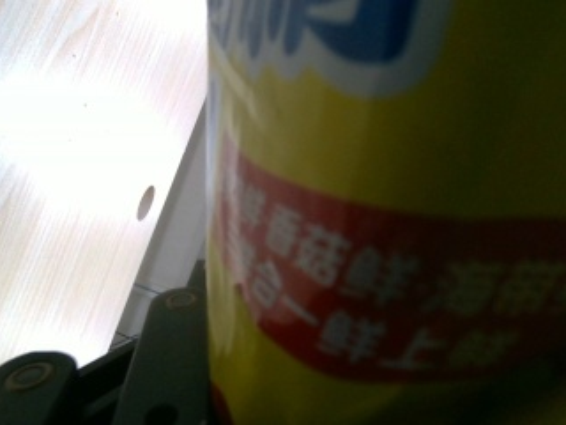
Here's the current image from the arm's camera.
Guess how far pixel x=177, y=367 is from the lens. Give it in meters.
0.069m
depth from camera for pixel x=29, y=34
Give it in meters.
0.215m
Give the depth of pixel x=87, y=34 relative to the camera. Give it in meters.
0.270m
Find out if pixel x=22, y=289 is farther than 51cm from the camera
No
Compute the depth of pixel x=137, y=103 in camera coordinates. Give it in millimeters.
387mm
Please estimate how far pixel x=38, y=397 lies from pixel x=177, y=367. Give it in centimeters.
2.4cm
